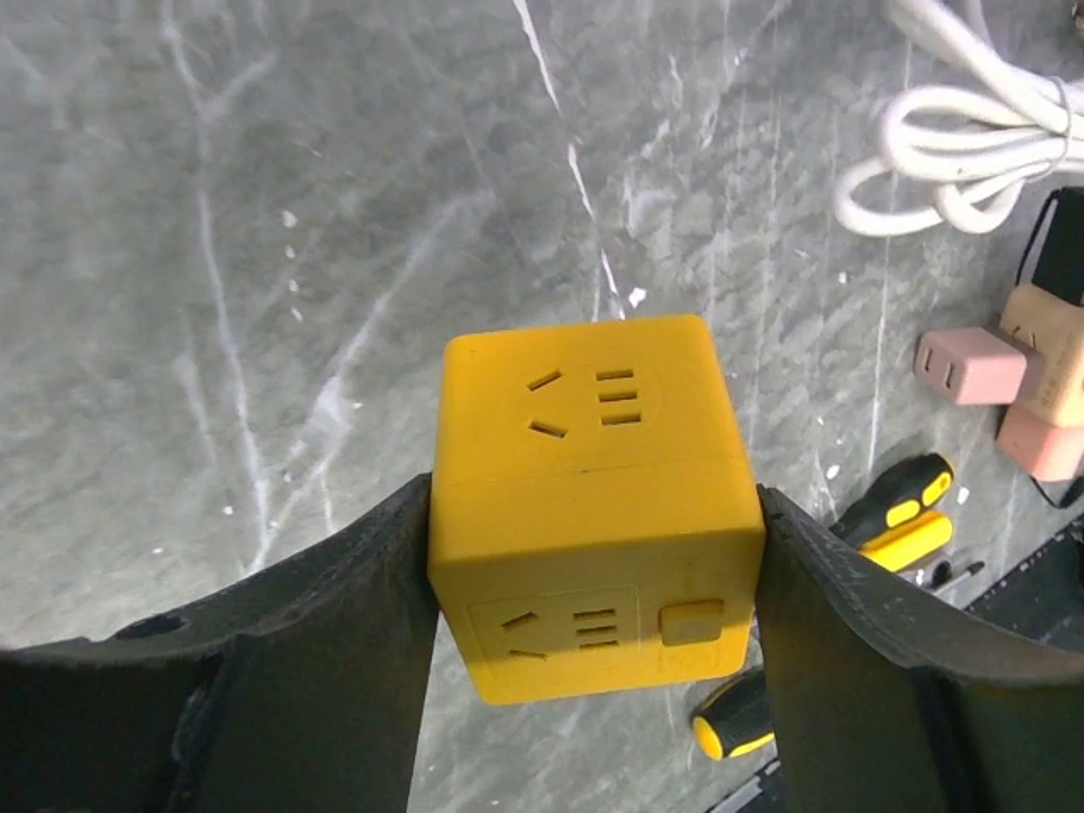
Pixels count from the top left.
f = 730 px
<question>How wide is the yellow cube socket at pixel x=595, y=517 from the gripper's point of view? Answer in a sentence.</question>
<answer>Measured across, the yellow cube socket at pixel x=595, y=517 comes to 57 mm.</answer>
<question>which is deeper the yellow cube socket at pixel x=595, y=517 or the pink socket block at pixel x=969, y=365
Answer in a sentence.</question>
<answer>Of the yellow cube socket at pixel x=595, y=517 and the pink socket block at pixel x=969, y=365, the more distant from the viewpoint is the pink socket block.</answer>
